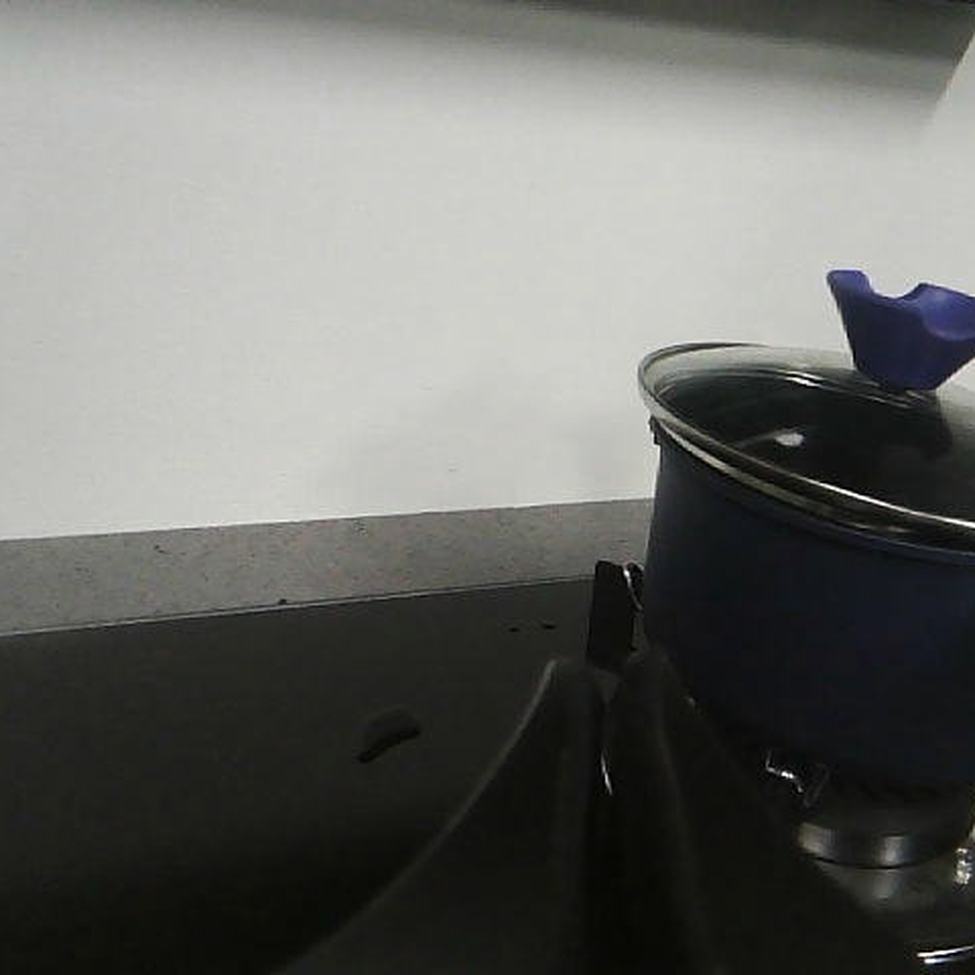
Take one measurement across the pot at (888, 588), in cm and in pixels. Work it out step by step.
Physical span ≈ 15.8 cm
Edges: (948, 290), (953, 784)
Apparent span = √((953 − 948)² + (784 − 290)²) = 494 px
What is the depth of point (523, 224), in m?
0.534
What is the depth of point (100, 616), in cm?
44.2
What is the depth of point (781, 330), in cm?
61.9
